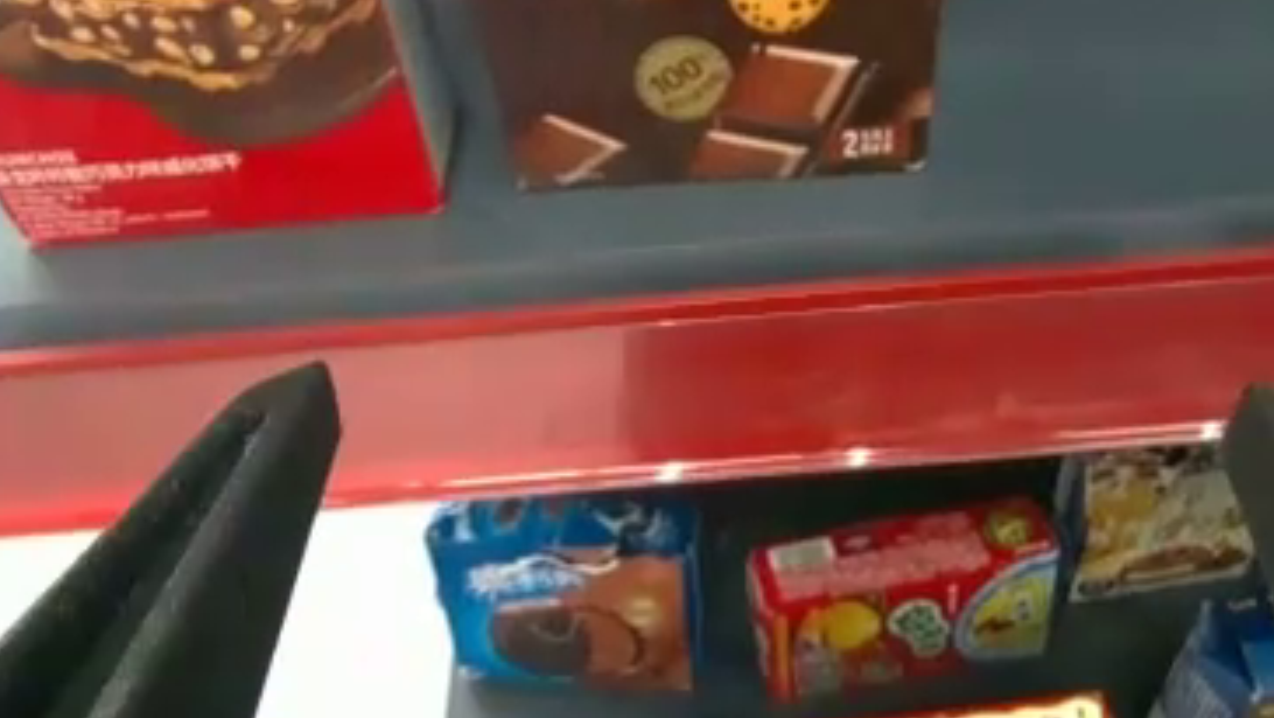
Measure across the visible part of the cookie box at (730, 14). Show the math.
True size ≈ 8.8 cm
Opposite edges: (470, 14), (939, 14)
Size in the image = 939 − 470 = 469 px
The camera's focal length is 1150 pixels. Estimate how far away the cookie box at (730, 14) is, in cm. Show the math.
Distance from the camera = focal length × true size / size in the image = 1150 × 8.8 / 469 = 21.6 cm
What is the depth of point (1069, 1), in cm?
27.3
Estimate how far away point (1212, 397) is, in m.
0.234
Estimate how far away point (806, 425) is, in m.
0.234
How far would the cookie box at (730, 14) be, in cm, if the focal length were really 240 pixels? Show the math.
Distance from the camera = focal length × true size / size in the image = 240 × 8.8 / 469 = 4.5 cm
